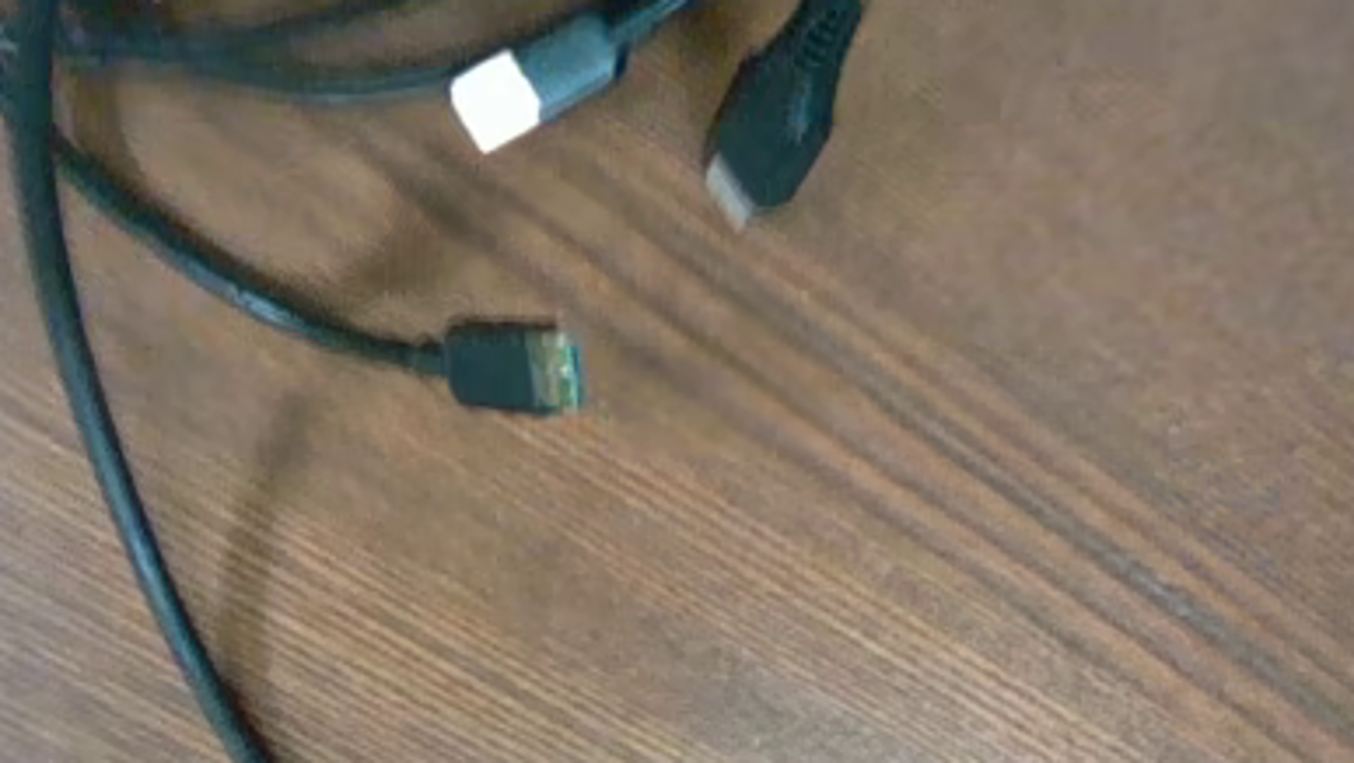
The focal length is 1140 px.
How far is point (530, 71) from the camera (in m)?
0.211
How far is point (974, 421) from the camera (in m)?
0.249
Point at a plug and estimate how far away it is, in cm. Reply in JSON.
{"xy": [505, 358], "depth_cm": 20.3}
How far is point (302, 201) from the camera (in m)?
0.218
